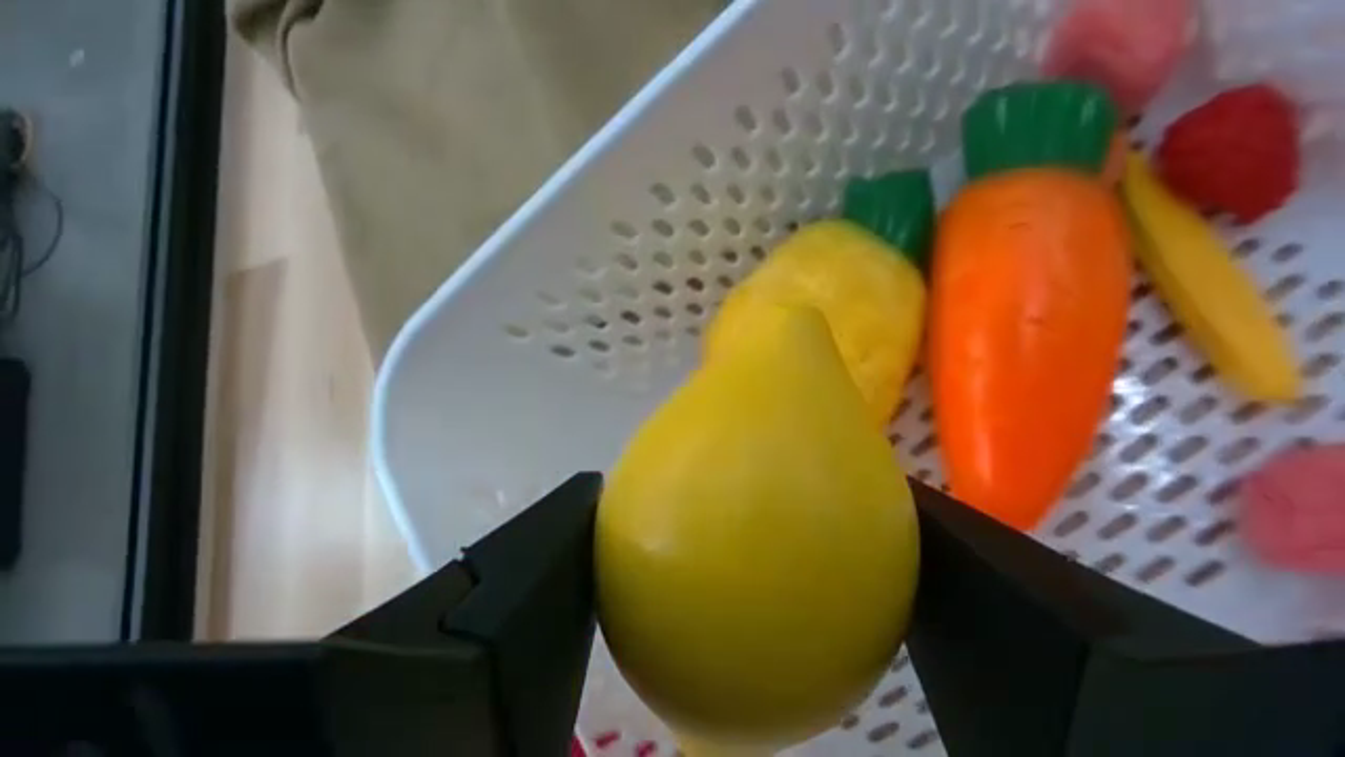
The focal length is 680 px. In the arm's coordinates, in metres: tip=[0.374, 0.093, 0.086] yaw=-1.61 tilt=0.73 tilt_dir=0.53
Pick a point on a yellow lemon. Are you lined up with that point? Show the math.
Yellow lemon: pixel (757, 505)
Going straight down, the gripper lands at: (741, 503)
Error right in the image: about 0.013 m
Error up in the image: about -0.002 m
Image right, in the arm's axes = (cos(yaw), sin(yaw)) = (cos(-1.61), sin(-1.61)) = (-0.039, -0.999)
Image up, in the arm's axes = (-sin(yaw), cos(yaw)) = (0.999, -0.039)
Move = error right * image right + error up * image up = 0.013 * (-0.039, -0.999) + (-0.002) * (0.999, -0.039) = (-0.003, -0.013) m
Target = tip + move = (0.374, 0.093) + (-0.003, -0.013) = (0.371, 0.080) m
Distance to move = sqrt((-0.003)^2 + (-0.013)^2) = 0.013 m
Lined up (within 0.02 m)? 0.013 < 0.02, so yes
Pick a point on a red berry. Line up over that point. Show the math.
Red berry: pixel (1230, 148)
Going straight down, the gripper lands at: (741, 503)
Error right in the image: about 0.088 m
Error up in the image: about 0.073 m
Image right, in the arm's axes = (cos(yaw), sin(yaw)) = (cos(-1.61), sin(-1.61)) = (-0.039, -0.999)
Image up, in the arm's axes = (-sin(yaw), cos(yaw)) = (0.999, -0.039)
Move = error right * image right + error up * image up = 0.088 * (-0.039, -0.999) + 0.073 * (0.999, -0.039) = (0.069, -0.091) m
Target = tip + move = (0.374, 0.093) + (0.069, -0.091) = (0.443, 0.002) m
Distance to move = sqrt(0.069^2 + (-0.091)^2) = 0.114 m
Already lined up (within 0.02 m)? 0.114 >= 0.02, so no
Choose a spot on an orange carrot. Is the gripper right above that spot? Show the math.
Orange carrot: pixel (1030, 316)
Going straight down, the gripper lands at: (741, 503)
Error right in the image: about 0.047 m
Error up in the image: about 0.038 m
Image right, in the arm's axes = (cos(yaw), sin(yaw)) = (cos(-1.61), sin(-1.61)) = (-0.039, -0.999)
Image up, in the arm's axes = (-sin(yaw), cos(yaw)) = (0.999, -0.039)
Move = error right * image right + error up * image up = 0.047 * (-0.039, -0.999) + 0.038 * (0.999, -0.039) = (0.036, -0.048) m
Target = tip + move = (0.374, 0.093) + (0.036, -0.048) = (0.410, 0.045) m
Distance to move = sqrt(0.036^2 + (-0.048)^2) = 0.060 m
Lined up (within 0.02 m)? 0.060 >= 0.02, so no
